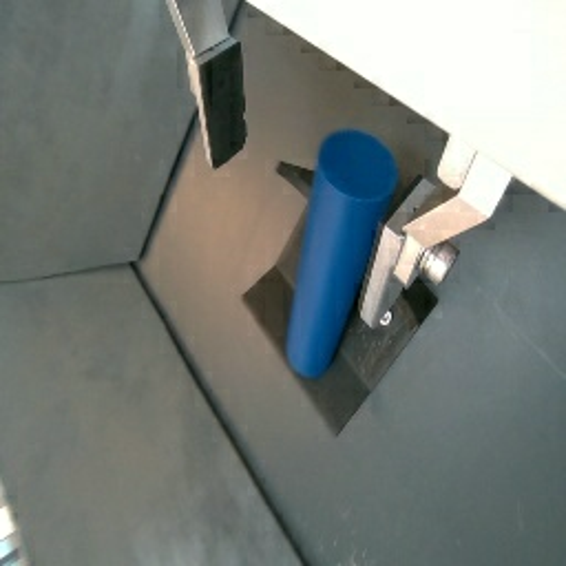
| more remote of the point at (332, 500) and the point at (357, 270) | The point at (332, 500) |
| viewer distance to the point at (401, 483) | 28.2 cm |
| line length the point at (301, 111) to the point at (401, 483) | 25.1 cm |
| less depth (the point at (383, 208) vs the point at (301, 111)) | The point at (383, 208) |
| the point at (357, 270) distance from the point at (107, 149) | 31.0 cm |
